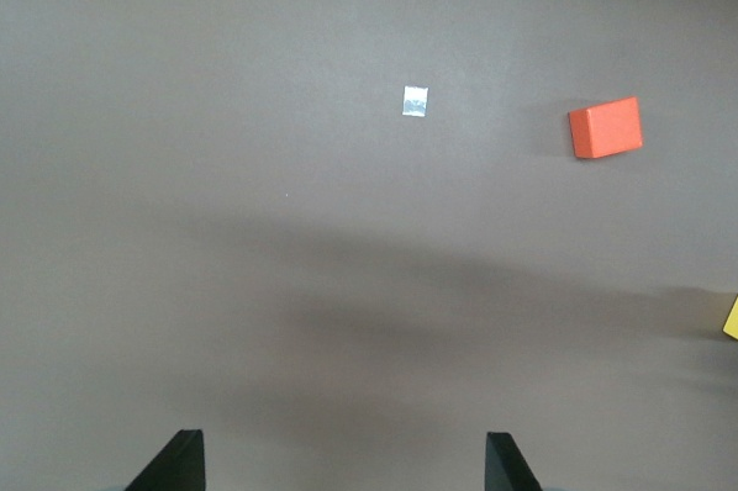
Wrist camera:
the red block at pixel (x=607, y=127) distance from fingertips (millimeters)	423
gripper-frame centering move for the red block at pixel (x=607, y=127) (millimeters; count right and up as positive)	233, 166
